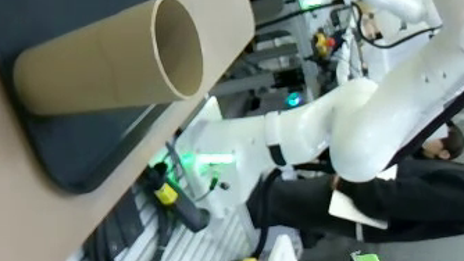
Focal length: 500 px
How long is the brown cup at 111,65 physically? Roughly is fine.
Around 7 inches.
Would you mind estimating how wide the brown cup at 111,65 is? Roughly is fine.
Around 3 inches.
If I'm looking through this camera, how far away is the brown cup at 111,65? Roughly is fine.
Around 15 inches.
